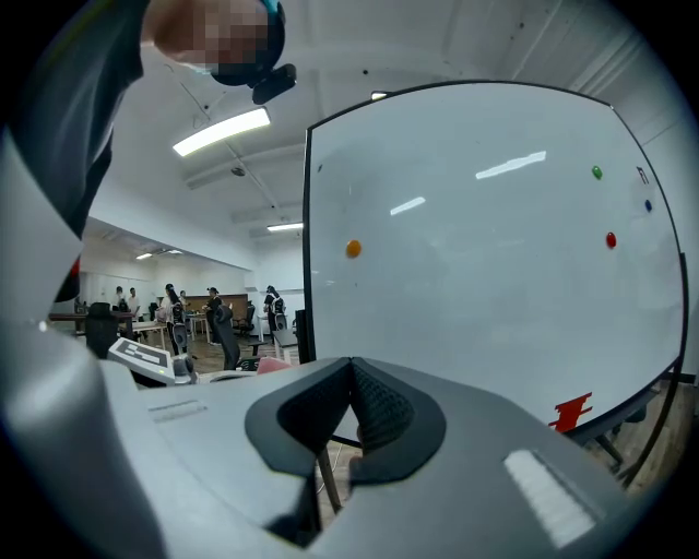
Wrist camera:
Question: 420 millimeters — is pixel (380, 262) closer than that to the camera?
Answer: Yep.

Question: 10000 millimeters — is pixel (233, 271) closer than that to the camera?
Answer: Yep.

Question: 380 millimeters — is pixel (483, 257) closer than that to the camera?
Answer: Yep.

Question: 200 millimeters — is pixel (318, 270) closer than that to the camera?
Answer: Nope.

Question: 2000 millimeters — is pixel (281, 224) closer than that to the camera?
Answer: Nope.

Question: 200 millimeters — is pixel (360, 212) closer than that to the camera?
Answer: Nope.

Question: Estimate the real-world distance between pixel (380, 262) and pixel (360, 212).
Answer: 117 millimeters.

Question: Range to pixel (273, 317)?
Answer: 3436 millimeters.

